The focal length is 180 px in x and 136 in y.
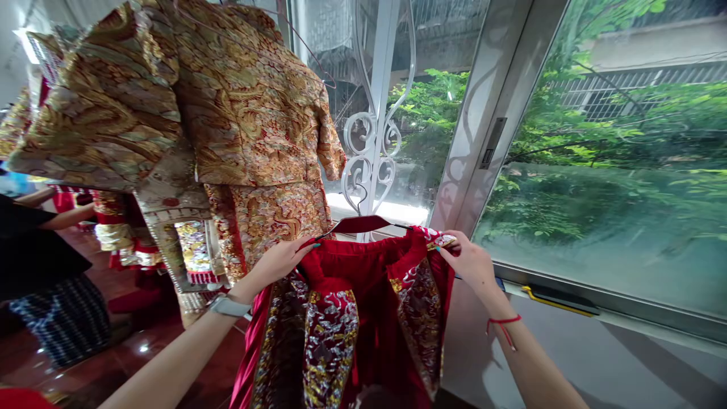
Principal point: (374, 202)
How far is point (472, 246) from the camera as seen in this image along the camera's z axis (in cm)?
32.8

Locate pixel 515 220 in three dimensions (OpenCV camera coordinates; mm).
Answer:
(1596, 271, 2052)

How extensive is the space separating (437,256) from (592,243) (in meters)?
0.505

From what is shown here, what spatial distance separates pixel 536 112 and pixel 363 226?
103.37 inches

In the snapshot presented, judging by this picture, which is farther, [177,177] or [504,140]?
[504,140]

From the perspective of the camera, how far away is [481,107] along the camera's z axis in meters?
0.500

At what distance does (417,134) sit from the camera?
341.4 cm

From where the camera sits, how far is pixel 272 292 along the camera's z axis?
1.168ft

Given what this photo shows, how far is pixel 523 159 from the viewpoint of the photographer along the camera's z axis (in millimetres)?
2628

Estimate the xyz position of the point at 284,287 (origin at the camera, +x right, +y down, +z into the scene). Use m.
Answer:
(-0.181, 0.228, 0.367)

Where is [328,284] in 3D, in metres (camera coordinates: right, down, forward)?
(-0.091, 0.223, 0.371)

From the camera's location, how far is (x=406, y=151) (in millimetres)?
3854

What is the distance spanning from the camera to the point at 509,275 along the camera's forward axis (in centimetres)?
67.1

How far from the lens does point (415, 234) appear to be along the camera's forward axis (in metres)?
0.393

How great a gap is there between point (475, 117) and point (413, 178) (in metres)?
0.297

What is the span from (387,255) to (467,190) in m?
0.396

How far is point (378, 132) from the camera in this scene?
370 millimetres

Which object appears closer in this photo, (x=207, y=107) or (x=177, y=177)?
(x=207, y=107)

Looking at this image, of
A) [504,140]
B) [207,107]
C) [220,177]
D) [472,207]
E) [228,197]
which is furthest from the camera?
[472,207]

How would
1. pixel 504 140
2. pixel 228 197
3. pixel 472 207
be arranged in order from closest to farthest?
pixel 228 197 < pixel 504 140 < pixel 472 207

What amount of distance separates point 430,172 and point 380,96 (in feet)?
1.261

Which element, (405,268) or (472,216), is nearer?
(405,268)

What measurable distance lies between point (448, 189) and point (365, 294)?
0.490m
